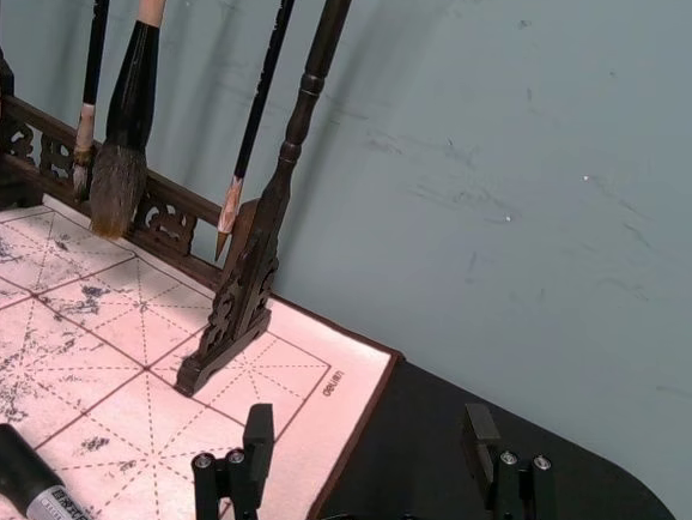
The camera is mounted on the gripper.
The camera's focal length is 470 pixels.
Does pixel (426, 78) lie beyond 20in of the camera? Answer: no
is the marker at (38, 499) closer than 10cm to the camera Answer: no
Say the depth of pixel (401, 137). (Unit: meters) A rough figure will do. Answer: ~0.38m
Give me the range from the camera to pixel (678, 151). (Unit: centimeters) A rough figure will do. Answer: ~33cm
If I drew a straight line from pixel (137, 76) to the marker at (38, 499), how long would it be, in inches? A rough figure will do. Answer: ~9in
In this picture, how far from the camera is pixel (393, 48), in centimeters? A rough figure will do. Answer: ~36cm
